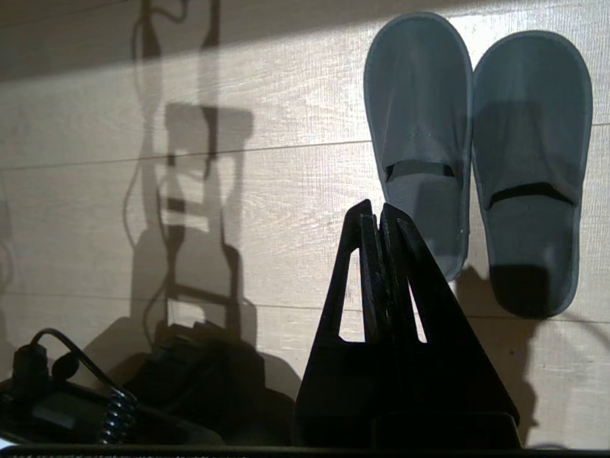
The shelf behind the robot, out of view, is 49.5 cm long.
How far into the scene is the spot at column 264, row 425, counting from the camera (millimeters)? Roughly is fine. Return JSON. Answer: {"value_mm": 555}
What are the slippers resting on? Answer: The slippers are on the wood-look floor.
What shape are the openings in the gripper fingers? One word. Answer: Triangular
How far from the camera would you say the spot at column 555, row 289 is (millimeters)? Roughly is fine. Return JSON. Answer: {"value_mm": 380}
Determine the additional camera distance of the spot at column 3, row 298 over the slippers near column 477, row 145. Measure in millimeters. Roughly is fine. Return JSON. Answer: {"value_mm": 342}
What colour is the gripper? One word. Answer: Black
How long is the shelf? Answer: 49.5 cm
I want to know how far the spot at column 586, row 151 is from the camera. Measure in millimeters. Roughly is fine. Return JSON. Answer: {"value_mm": 367}
